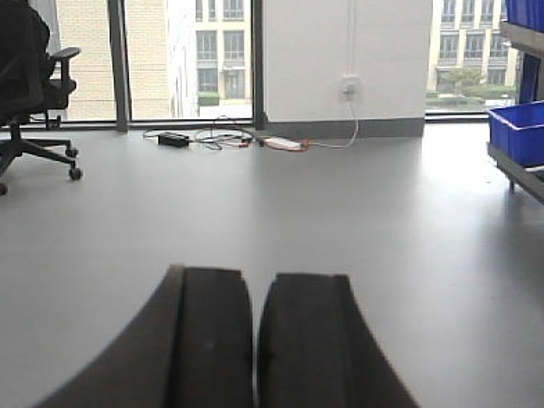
camera-to-spot at (398, 236) distance: 2.53 meters
farther of the spot at (239, 199) and the spot at (511, 362): the spot at (239, 199)
measured distance the spot at (335, 225) to the spot at (498, 206): 0.70 meters
the spot at (498, 206) depth value: 2.81 meters
spatial distance the spot at (510, 108) to the spot at (239, 199): 1.16 meters
dist the spot at (398, 236) to the spot at (447, 342): 0.67 meters
deeper object, the spot at (447, 342) vs the spot at (510, 108): the spot at (510, 108)
the spot at (335, 225) depth value: 2.63 meters
